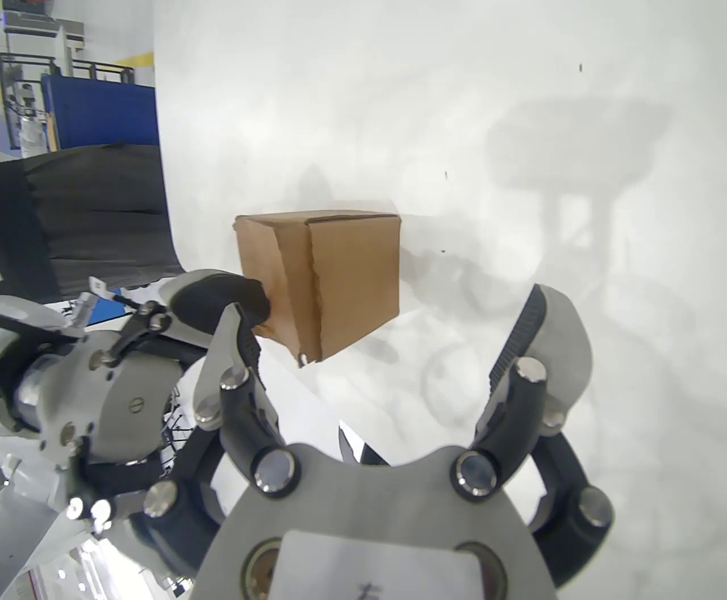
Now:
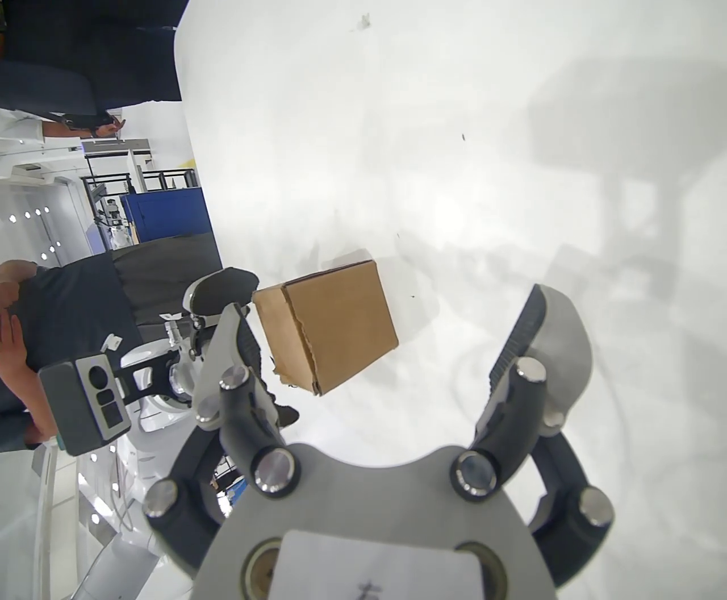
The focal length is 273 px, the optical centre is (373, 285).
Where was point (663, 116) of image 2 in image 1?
out of view
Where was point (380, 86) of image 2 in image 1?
out of view
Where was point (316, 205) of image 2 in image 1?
[331, 130]
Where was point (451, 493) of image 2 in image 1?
on the gripper
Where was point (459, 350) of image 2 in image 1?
[482, 329]
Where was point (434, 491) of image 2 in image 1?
on the gripper
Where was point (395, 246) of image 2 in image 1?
[435, 200]
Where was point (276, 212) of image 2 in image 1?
[266, 130]
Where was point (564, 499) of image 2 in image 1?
on the gripper
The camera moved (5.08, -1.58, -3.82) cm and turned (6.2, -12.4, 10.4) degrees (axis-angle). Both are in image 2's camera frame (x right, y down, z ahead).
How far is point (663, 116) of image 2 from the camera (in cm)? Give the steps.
Match in image 1: out of view, so can't triangulate
Estimated depth ≈ 9.2 cm
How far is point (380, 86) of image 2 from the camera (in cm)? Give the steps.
Match in image 1: out of view, so can't triangulate
Estimated depth ≈ 17.4 cm
